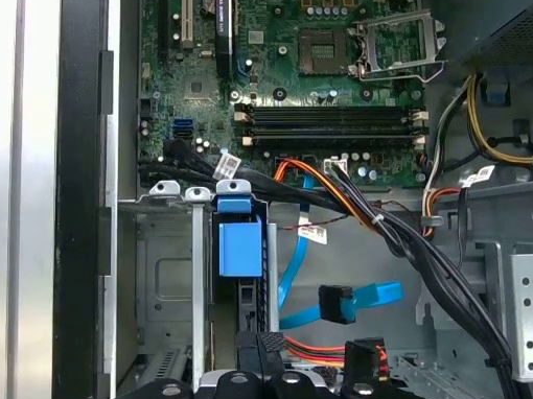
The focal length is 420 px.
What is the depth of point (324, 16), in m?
0.362
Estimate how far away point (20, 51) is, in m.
0.378
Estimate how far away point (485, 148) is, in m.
0.322
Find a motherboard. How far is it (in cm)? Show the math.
Location: (317, 41)
Endpoints: (142, 57), (438, 64)
Span in pixels = √((438 - 142)² + (64 - 57)²) = 296 px
Real span ≈ 24.5 cm
Depth = focal length · real span / span in pixels = 420 · 24.5 / 296 = 34.8 cm
